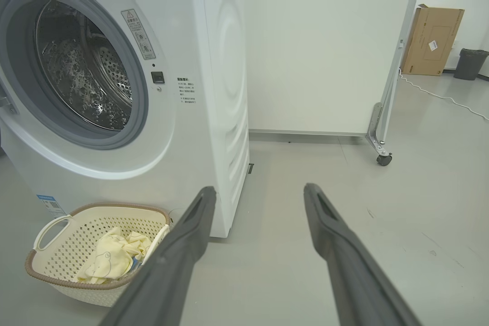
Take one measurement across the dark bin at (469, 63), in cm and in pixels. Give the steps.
Physical size ~ 23.8 cm
Endpoints: (459, 61), (481, 67)
Apparent size = sqrt((481 - 459)**2 + (67 - 61)**2) = 23 px
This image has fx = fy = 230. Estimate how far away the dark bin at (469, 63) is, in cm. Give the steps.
Depth = focal length * physical size / apparent size = 230 * 23.8 / 23 = 238.0 cm
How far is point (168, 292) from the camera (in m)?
0.064
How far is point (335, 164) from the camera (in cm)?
102.1
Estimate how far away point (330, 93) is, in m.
1.026
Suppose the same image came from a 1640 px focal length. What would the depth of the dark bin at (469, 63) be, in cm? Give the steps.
Depth = focal length * physical size / apparent size = 1640 * 23.8 / 23 = 1697.0 cm
